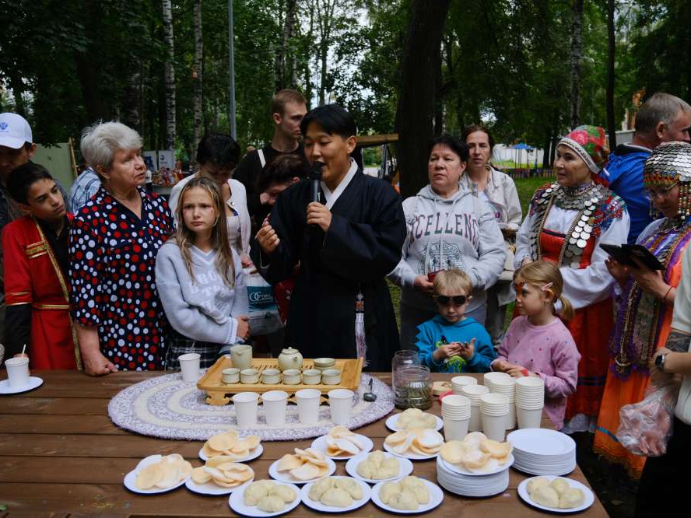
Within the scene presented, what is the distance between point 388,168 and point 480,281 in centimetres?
1335

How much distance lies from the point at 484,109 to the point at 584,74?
312 inches

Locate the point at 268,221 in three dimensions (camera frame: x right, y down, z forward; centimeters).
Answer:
(-36, -17, 266)

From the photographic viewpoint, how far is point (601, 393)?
3.10 m

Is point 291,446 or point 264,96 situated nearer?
point 291,446

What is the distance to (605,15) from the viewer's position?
54.7 feet

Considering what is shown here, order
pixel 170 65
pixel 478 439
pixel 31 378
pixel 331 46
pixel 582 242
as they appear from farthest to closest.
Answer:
pixel 331 46 > pixel 170 65 > pixel 582 242 > pixel 31 378 > pixel 478 439

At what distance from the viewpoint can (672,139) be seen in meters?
3.12

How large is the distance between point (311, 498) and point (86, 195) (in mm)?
2653

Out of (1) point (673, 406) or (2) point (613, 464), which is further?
(2) point (613, 464)

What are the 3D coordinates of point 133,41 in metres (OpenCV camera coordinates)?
(-3.79, -3.88, 10.35)

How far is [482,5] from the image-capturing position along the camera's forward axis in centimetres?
913

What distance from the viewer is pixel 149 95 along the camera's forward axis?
21.7 m

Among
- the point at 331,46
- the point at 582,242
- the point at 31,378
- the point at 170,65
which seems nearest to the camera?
the point at 31,378

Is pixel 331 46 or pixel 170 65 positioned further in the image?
pixel 331 46

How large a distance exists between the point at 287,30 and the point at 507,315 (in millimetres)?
11747

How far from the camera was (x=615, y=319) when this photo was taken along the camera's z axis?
280 cm

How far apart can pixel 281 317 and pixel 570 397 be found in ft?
5.33

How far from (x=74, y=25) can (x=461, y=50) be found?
10410mm

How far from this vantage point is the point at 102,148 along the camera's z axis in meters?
2.55

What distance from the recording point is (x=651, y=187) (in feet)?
7.87

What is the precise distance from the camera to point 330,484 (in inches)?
59.8

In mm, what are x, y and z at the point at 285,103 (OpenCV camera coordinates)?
(-399, -1032, 3835)
